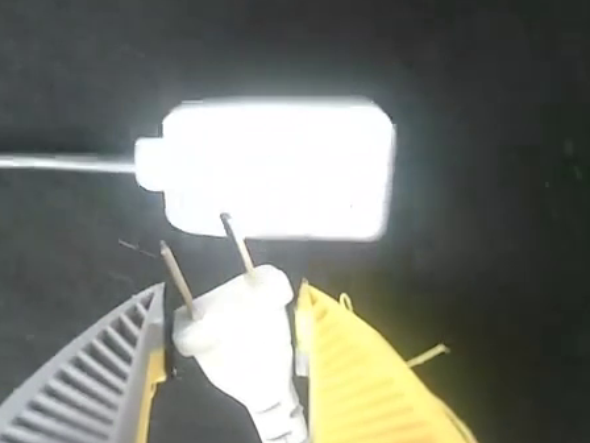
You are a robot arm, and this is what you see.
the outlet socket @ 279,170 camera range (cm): 13.9
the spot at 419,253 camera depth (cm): 16.7
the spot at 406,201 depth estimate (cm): 16.3
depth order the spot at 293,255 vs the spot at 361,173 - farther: spot at 293,255
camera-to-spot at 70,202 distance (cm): 15.6
